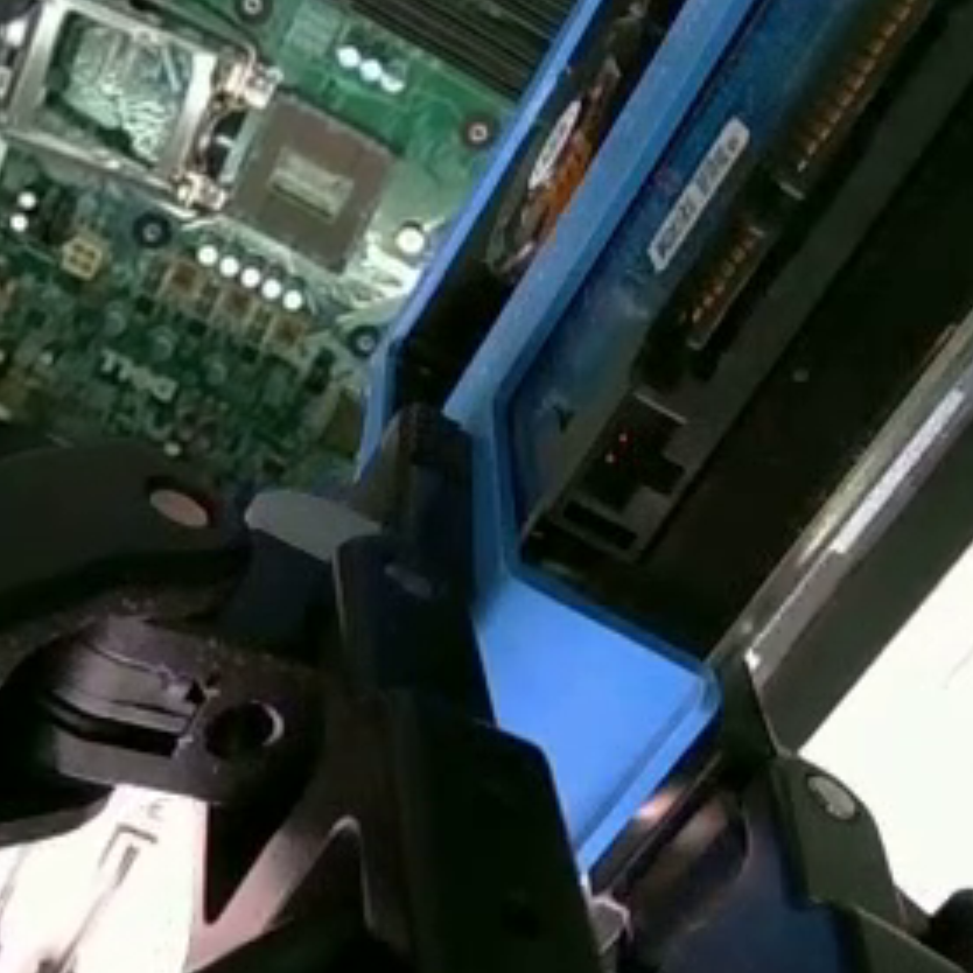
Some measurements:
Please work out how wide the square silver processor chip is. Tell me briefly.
Looks like 4.1 cm.
